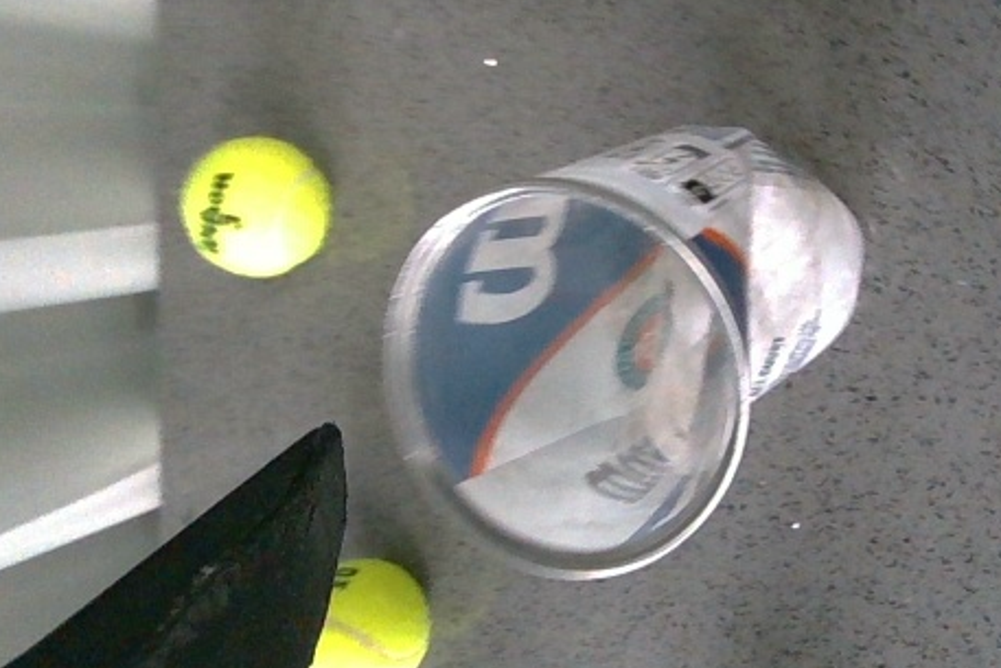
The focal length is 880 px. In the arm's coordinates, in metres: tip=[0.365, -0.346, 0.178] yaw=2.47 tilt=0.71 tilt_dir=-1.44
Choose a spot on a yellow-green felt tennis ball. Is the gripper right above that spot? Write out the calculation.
Yellow-green felt tennis ball: pixel (252, 206)
Going straight down, the gripper lands at: (988, 307)
Error right in the picture ~ -0.307 m
Error up in the picture ~ 0.032 m
Picture right, in the arm's axes = (cos(yaw), sin(yaw)) = (cos(2.47), sin(2.47)) = (-0.783, 0.622)
Picture up, in the arm's axes = (-sin(yaw), cos(yaw)) = (-0.622, -0.783)
Move = error right * picture right + error up * picture up = -0.307 * (-0.783, 0.622) + 0.032 * (-0.622, -0.783) = (0.220, -0.216) m
Target = tip + move = (0.365, -0.346) + (0.220, -0.216) = (0.585, -0.562) m
Length of the move = sqrt(0.220**2 + (-0.216)**2) = 0.308 m
Lined up (within 0.02 m)? 0.308 >= 0.02, so no
